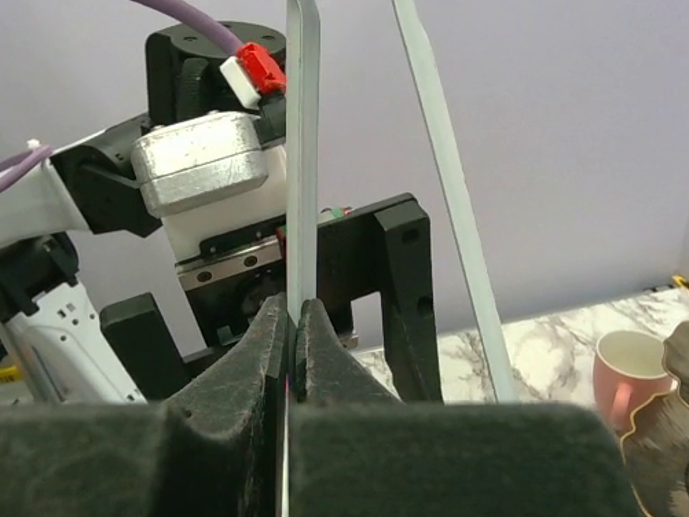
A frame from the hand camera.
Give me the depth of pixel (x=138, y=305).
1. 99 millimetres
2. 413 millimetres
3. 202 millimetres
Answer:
3.
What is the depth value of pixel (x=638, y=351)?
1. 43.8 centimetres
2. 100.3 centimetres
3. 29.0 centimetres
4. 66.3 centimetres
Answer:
4.
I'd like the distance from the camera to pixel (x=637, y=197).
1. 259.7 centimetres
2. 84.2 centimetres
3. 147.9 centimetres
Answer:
2.
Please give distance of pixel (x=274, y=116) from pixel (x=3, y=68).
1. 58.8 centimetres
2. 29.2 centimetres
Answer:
1.
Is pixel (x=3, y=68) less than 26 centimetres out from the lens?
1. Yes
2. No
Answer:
2.
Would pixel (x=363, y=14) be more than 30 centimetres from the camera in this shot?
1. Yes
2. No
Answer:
1.
